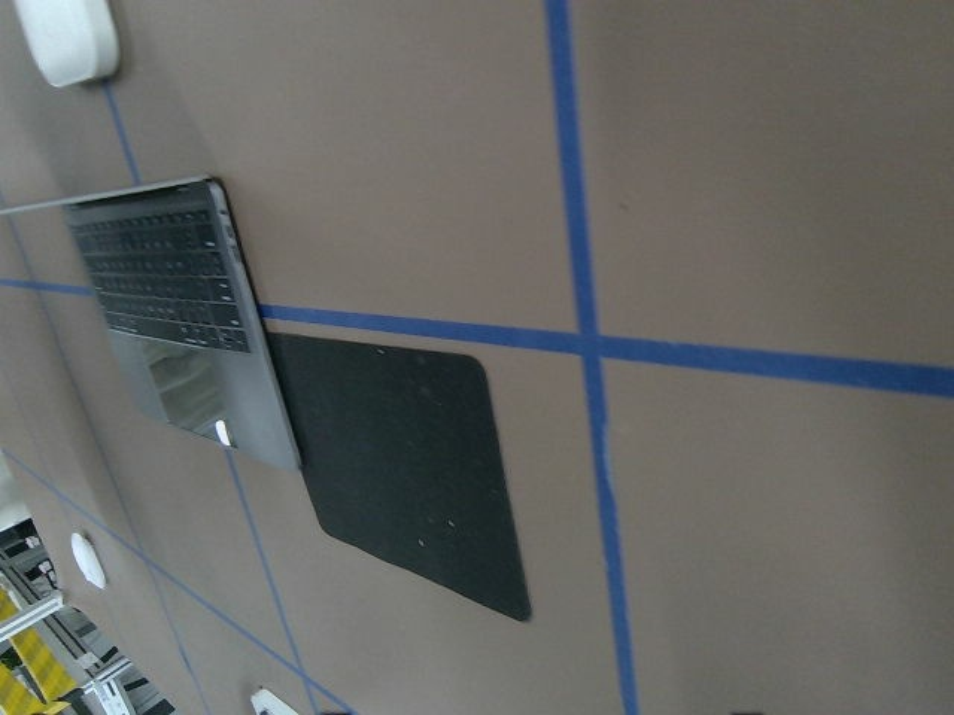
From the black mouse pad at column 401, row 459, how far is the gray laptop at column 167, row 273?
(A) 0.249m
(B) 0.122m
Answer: (A)
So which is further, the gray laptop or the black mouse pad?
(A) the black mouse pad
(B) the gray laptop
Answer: (B)
